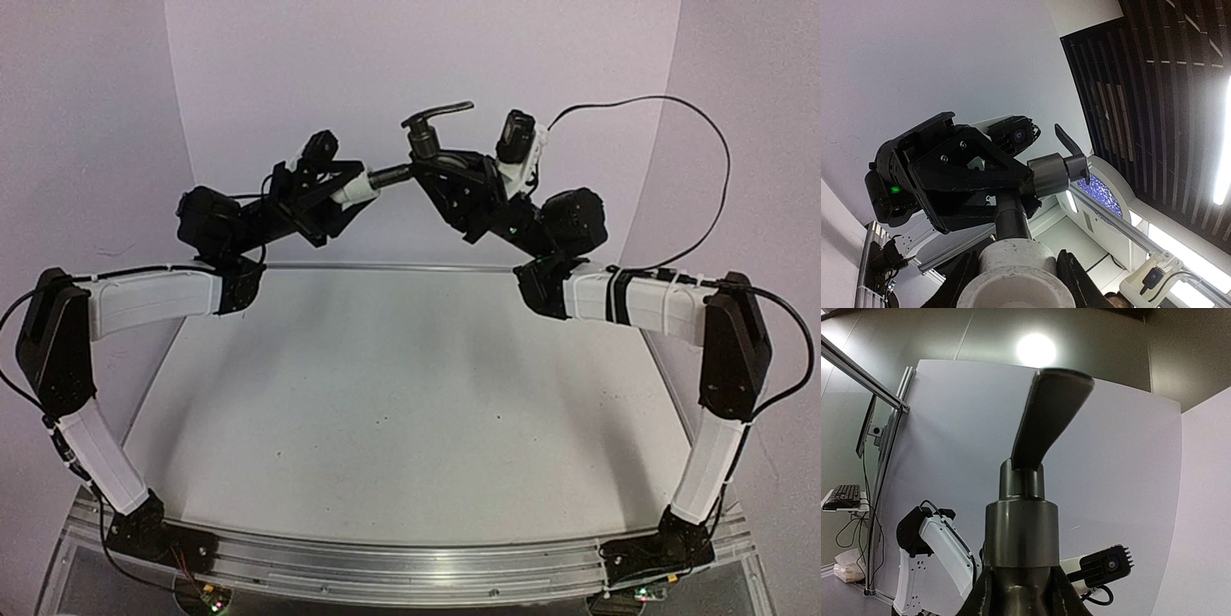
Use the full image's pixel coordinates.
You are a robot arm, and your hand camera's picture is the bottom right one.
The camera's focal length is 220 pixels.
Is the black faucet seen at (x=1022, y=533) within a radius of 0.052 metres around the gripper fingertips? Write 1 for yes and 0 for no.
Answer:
1
